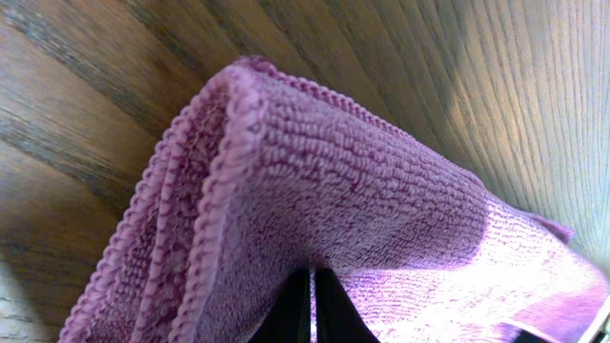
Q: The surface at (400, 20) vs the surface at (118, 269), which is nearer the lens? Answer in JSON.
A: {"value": "surface at (118, 269)"}
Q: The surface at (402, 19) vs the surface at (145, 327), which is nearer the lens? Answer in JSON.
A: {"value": "surface at (145, 327)"}
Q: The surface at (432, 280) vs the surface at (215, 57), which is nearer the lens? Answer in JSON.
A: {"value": "surface at (215, 57)"}
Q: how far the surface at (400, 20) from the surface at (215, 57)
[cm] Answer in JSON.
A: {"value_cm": 5.3}
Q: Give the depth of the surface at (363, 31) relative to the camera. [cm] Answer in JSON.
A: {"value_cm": 7.9}
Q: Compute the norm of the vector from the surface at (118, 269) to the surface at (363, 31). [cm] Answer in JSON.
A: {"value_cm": 7.8}
